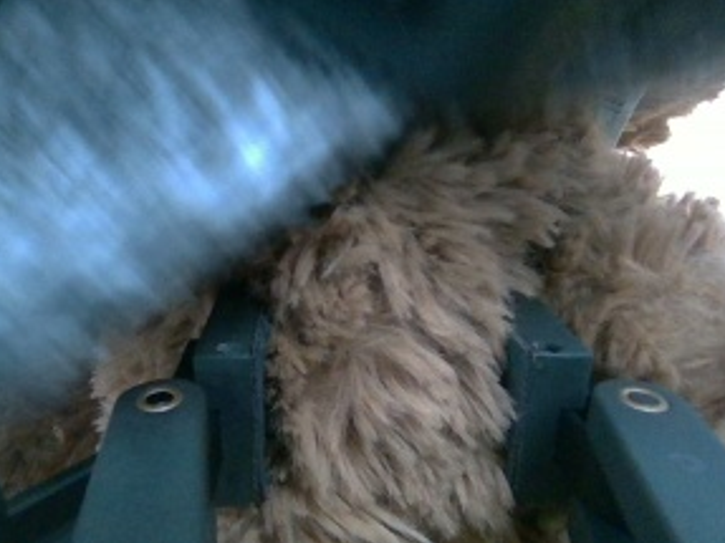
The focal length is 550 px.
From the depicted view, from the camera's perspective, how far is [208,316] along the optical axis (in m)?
0.083

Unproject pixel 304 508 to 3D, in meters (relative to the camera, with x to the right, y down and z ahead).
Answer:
(-0.008, 0.033, 0.076)

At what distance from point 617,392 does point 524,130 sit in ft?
0.151

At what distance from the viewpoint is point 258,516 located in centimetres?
7.7

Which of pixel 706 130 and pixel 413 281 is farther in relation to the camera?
pixel 706 130

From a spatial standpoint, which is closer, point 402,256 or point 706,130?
point 402,256

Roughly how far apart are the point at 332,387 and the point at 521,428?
0.027 metres

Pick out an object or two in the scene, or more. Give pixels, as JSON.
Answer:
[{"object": "grey cloth", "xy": [77, 190]}]

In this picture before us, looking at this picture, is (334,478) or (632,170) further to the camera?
(632,170)

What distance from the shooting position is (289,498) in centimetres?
7.7

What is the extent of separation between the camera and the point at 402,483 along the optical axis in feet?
0.253

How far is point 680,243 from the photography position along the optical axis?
9.5 centimetres

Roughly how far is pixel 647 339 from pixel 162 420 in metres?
0.073

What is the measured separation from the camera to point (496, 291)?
0.086 meters

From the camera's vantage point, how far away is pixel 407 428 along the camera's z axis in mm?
78

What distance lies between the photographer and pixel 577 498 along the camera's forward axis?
7.4 centimetres

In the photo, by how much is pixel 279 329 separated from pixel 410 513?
0.032 metres

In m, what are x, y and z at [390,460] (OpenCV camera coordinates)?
(0.004, 0.027, 0.077)
